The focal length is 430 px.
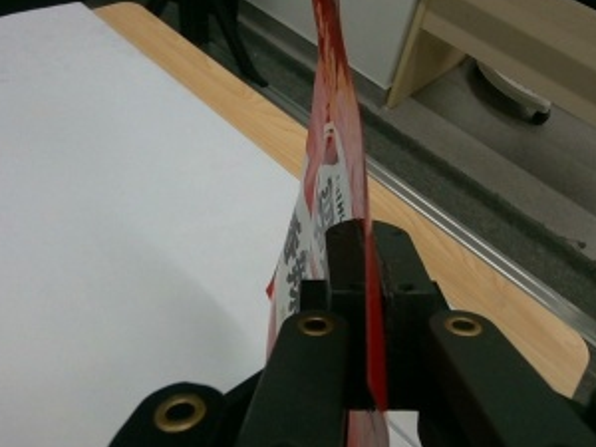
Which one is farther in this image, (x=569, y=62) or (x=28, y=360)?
(x=569, y=62)

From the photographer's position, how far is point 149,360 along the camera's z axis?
1.101 feet

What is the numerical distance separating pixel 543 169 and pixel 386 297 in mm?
1666

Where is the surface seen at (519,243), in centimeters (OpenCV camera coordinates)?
(67.2, 6.0, 126.5)

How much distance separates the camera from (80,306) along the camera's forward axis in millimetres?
356

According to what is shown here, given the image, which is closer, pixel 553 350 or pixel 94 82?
pixel 553 350

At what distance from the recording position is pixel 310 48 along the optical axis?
5.409ft

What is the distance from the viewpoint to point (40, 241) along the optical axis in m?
0.389

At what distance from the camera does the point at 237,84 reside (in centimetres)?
60.0

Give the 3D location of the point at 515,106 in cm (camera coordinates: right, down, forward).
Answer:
(89.2, -48.0, 171.3)

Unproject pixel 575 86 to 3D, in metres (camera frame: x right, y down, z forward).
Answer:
(0.758, -0.376, 1.131)

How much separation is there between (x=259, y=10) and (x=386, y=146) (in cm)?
79.8

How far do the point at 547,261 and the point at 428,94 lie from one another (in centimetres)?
80.8

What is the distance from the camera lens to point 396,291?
0.077m

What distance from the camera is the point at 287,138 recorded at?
543 millimetres

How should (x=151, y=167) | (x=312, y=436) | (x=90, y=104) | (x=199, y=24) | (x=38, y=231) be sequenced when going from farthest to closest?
(x=199, y=24)
(x=90, y=104)
(x=151, y=167)
(x=38, y=231)
(x=312, y=436)

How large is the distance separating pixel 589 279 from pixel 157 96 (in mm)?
1267

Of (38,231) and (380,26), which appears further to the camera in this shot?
(380,26)

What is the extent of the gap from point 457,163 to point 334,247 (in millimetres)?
1481

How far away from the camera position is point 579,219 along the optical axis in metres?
1.357

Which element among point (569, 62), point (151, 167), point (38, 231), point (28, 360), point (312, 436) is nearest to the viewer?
point (312, 436)

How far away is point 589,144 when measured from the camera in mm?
1617

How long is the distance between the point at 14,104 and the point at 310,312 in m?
0.541
